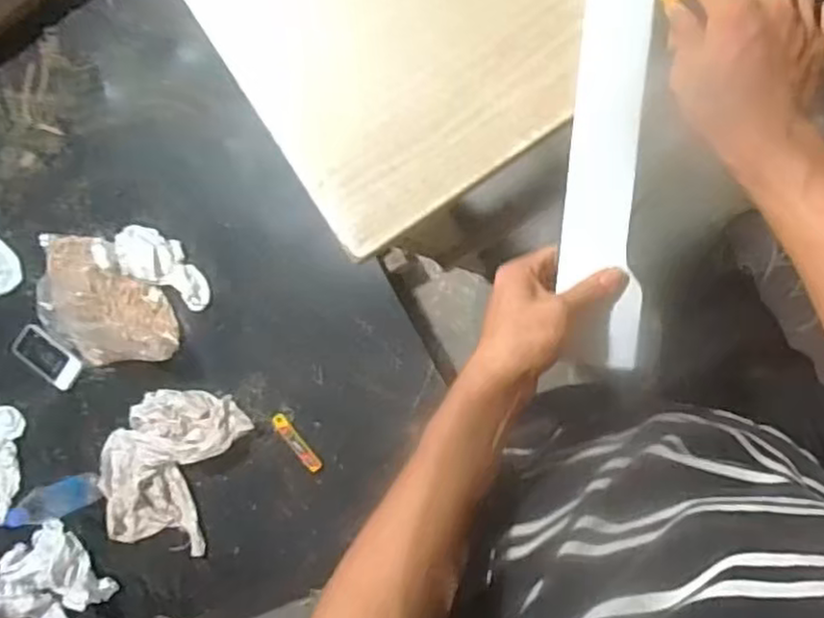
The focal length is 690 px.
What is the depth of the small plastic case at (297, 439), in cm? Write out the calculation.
Endpoints: (274, 414), (318, 473)
True span ≈ 15.3 cm
Apparent span = √((318 - 274)² + (473 - 414)²) = 74 px
Depth = focal length · true span / apparent span = 690 · 15.3 / 74 = 142.7 cm
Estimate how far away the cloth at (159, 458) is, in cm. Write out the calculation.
Endpoints: (191, 390), (191, 556)
True span ≈ 34.3 cm
Apparent span = 556 - 390 = 166 px
Depth = focal length · true span / apparent span = 690 · 34.3 / 166 = 142.6 cm
